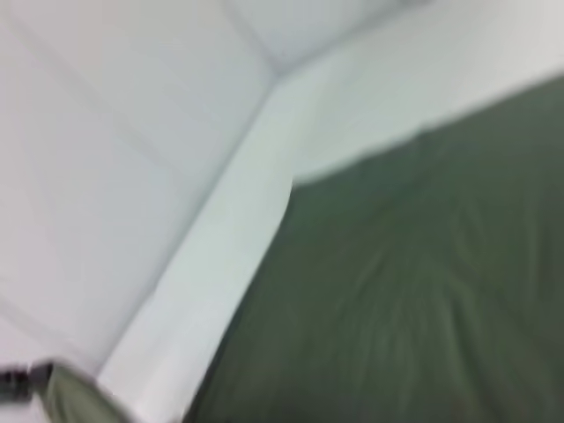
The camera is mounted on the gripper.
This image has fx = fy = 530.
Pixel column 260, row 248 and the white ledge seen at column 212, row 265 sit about 12.5 centimeters from each other.
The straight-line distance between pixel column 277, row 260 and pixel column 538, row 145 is 36.4 centimeters.
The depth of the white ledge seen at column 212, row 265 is 89.5 centimeters.
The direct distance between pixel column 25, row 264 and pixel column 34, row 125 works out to 24.0 centimeters.
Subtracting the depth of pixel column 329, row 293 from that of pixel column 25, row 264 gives 29.1 centimeters.
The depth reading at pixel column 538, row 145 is 52.3 centimeters.
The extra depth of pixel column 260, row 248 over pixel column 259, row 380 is 21.0 centimeters.
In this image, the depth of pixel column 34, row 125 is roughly 93.1 centimeters.
